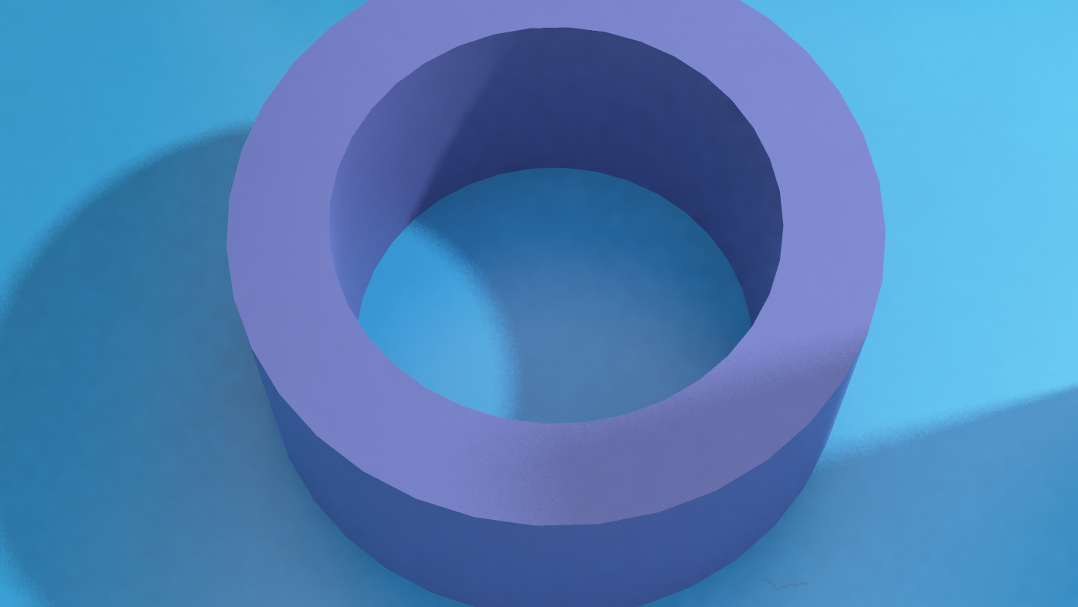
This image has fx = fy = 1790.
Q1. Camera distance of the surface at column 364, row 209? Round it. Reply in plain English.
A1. The surface at column 364, row 209 sits 13 inches from the camera.

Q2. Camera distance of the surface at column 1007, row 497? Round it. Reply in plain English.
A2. The surface at column 1007, row 497 sits 13 inches from the camera.

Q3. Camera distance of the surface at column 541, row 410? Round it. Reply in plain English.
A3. The surface at column 541, row 410 sits 13 inches from the camera.

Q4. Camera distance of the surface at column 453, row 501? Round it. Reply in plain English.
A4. The surface at column 453, row 501 sits 11 inches from the camera.

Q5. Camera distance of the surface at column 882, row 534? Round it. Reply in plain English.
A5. The surface at column 882, row 534 sits 13 inches from the camera.

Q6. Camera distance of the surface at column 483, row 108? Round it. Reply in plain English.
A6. The surface at column 483, row 108 sits 13 inches from the camera.

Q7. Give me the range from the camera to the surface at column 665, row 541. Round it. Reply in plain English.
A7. The camera is separated from the surface at column 665, row 541 by 11 inches.

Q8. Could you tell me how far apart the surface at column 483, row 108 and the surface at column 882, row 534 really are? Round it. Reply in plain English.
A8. A string stretched from the surface at column 483, row 108 to the surface at column 882, row 534 would measure 4 inches.

